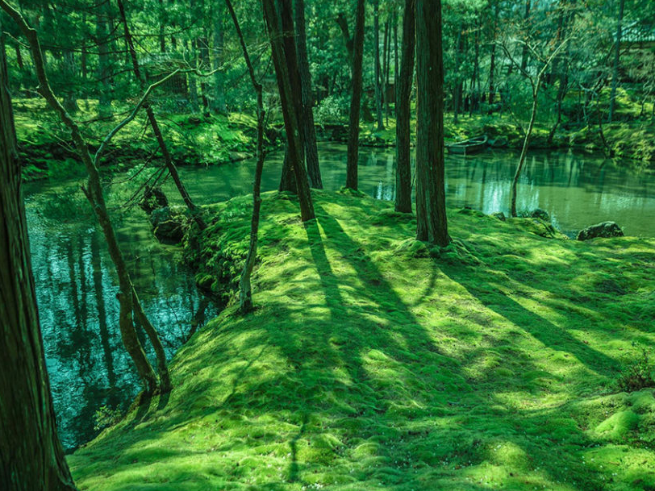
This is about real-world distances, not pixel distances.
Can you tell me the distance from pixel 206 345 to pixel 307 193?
580cm

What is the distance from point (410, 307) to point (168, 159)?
729cm

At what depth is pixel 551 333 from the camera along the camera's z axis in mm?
7264

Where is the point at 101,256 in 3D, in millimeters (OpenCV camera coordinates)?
(-6766, 337, 14378)

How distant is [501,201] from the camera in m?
21.4

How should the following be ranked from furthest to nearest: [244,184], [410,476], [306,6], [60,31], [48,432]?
1. [306,6]
2. [244,184]
3. [60,31]
4. [410,476]
5. [48,432]

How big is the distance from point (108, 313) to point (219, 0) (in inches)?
552

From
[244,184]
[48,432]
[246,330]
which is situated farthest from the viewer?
[244,184]

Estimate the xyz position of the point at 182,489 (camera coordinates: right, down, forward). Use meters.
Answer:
(-1.12, 1.89, 3.70)

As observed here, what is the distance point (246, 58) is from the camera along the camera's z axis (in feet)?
23.9

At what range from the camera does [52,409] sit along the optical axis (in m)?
2.70

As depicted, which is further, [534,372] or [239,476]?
[534,372]

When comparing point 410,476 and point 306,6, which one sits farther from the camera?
point 306,6

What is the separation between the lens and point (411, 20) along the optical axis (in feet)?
40.8

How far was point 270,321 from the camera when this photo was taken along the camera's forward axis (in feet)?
24.9

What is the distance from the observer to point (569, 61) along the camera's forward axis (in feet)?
93.2

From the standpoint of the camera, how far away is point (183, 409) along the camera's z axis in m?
5.85

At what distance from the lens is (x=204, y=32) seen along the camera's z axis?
1272 centimetres

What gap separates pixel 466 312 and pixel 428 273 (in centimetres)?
159

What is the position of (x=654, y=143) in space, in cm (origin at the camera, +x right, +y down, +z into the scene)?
(2302, -715, 3273)

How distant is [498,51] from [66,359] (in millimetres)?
45593

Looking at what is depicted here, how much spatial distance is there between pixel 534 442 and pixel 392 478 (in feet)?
4.33
